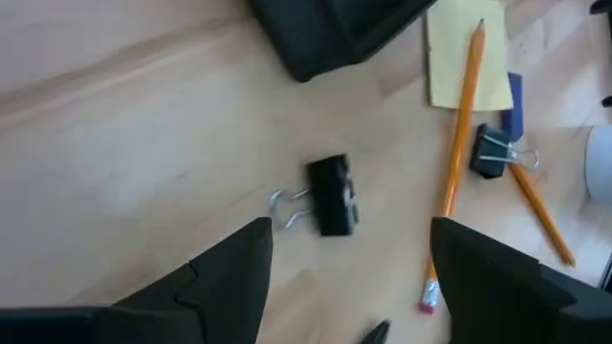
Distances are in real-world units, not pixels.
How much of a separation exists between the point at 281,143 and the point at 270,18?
4.8 cm

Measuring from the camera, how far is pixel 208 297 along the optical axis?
0.06 metres

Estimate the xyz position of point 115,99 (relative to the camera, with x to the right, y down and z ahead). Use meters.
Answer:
(-0.058, -0.022, 0.113)

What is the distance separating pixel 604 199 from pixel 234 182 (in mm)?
421

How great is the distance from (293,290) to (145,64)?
10.1cm

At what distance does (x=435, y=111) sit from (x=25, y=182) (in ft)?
0.63

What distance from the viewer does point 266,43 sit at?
0.473 feet

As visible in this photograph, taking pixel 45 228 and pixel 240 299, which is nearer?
pixel 240 299

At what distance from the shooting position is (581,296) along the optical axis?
60mm

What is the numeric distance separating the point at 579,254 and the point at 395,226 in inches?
11.72

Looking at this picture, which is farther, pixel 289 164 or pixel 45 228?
pixel 289 164

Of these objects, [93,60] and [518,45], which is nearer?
[93,60]

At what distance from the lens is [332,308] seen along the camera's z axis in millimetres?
164

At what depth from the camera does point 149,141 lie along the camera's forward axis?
11.9 cm

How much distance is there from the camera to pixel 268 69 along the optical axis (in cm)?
14.5

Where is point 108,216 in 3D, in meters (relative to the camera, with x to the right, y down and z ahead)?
(-0.060, 0.013, 0.112)

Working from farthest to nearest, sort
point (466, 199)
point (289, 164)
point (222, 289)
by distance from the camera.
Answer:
point (466, 199)
point (289, 164)
point (222, 289)

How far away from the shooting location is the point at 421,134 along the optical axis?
0.20 metres

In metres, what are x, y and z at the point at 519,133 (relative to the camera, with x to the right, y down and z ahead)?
(0.160, -0.029, 0.265)

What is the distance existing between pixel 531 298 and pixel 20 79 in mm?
131

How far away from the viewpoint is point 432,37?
8.20 inches

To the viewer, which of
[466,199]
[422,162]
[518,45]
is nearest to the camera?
[422,162]

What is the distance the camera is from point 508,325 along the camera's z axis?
0.07 meters
